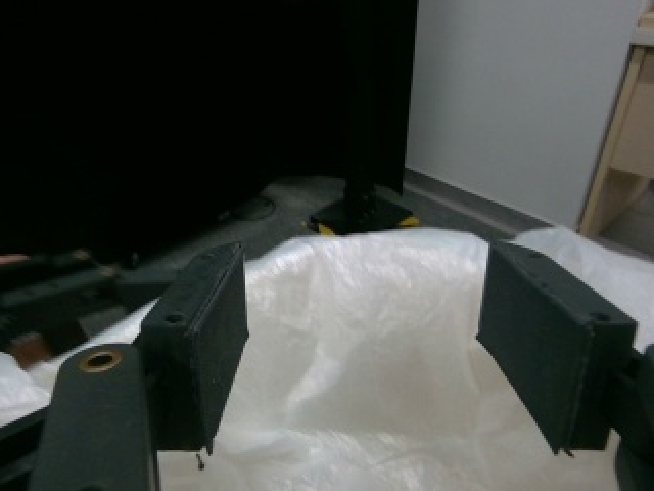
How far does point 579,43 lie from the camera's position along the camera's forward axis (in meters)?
1.203

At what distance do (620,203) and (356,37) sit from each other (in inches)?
43.24

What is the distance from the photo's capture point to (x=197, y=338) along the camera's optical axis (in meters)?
0.075

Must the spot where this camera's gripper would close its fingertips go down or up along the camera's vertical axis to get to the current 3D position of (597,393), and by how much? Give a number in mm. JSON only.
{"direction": "down", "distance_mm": 19}

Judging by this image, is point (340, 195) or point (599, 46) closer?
point (599, 46)

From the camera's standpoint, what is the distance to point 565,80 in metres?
1.273

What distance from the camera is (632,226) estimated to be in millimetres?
1573

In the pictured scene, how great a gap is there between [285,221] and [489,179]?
2.527 ft

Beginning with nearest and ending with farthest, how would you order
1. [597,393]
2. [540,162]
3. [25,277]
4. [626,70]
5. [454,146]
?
[597,393], [25,277], [626,70], [540,162], [454,146]

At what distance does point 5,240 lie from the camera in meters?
1.131

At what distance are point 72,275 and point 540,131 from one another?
1.473 metres

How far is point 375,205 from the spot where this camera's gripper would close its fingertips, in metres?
1.622

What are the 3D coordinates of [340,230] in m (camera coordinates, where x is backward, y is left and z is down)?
(-1.653, -0.050, -0.057)

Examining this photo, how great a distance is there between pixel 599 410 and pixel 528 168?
61.73 inches

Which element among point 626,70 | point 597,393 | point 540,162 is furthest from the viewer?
point 540,162

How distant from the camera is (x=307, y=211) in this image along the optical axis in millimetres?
1737

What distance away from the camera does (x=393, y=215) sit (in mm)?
1719

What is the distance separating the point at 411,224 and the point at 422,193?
0.228 metres

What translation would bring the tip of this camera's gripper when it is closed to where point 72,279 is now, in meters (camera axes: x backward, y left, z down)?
(-0.095, 0.128, 0.009)

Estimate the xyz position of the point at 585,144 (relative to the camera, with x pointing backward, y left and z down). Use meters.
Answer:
(-1.314, -0.770, -0.302)

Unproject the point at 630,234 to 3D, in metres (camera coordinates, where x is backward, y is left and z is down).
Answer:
(-1.540, -1.061, -0.039)

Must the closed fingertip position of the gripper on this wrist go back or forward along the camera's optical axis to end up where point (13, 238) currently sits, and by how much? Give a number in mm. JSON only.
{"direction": "forward", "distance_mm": 1031}

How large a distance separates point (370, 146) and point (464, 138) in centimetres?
36.1

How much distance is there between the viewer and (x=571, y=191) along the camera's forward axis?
4.635 ft

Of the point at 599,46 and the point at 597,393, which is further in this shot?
the point at 599,46

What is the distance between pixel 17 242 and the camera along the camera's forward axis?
3.791 feet

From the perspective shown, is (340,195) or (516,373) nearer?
(516,373)
